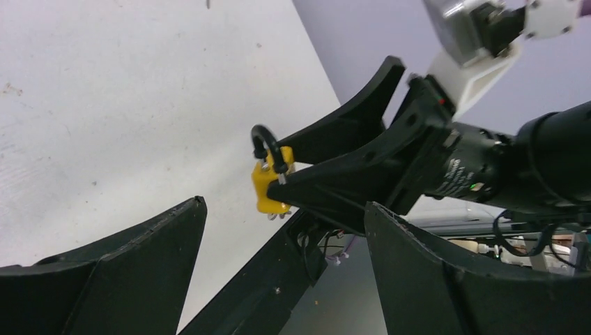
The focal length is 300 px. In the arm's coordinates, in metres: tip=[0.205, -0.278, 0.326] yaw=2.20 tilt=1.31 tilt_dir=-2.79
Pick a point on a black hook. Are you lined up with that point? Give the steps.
Black hook: pixel (261, 136)
Going straight down, the gripper lands at: (103, 239)
Offset right in the image ~ 0.016 m
Offset up in the image ~ 0.054 m
Image right, in the arm's axes = (cos(yaw), sin(yaw)) = (cos(2.20), sin(2.20)) = (-0.589, 0.808)
Image up, in the arm's axes = (-sin(yaw), cos(yaw)) = (-0.808, -0.589)
Move = offset right * image right + offset up * image up = 0.016 * (-0.589, 0.808) + 0.054 * (-0.808, -0.589) = (-0.053, -0.019) m
Goal = tip + move = (0.205, -0.278) + (-0.053, -0.019) = (0.152, -0.297) m
Distance to move = sqrt((-0.053)**2 + (-0.019)**2) = 0.056 m
Lined up (within 0.02 m)? 0.056 >= 0.02, so no
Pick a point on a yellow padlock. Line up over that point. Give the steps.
Yellow padlock: pixel (263, 174)
Going straight down, the gripper lands at: (103, 239)
Offset right in the image ~ 0.033 m
Offset up in the image ~ 0.035 m
Image right, in the arm's axes = (cos(yaw), sin(yaw)) = (cos(2.20), sin(2.20)) = (-0.589, 0.808)
Image up, in the arm's axes = (-sin(yaw), cos(yaw)) = (-0.808, -0.589)
Move = offset right * image right + offset up * image up = 0.033 * (-0.589, 0.808) + 0.035 * (-0.808, -0.589) = (-0.048, 0.006) m
Goal = tip + move = (0.205, -0.278) + (-0.048, 0.006) = (0.157, -0.272) m
Distance to move = sqrt((-0.048)**2 + 0.006**2) = 0.048 m
Lined up before moving (within 0.02 m)? 0.048 >= 0.02, so no
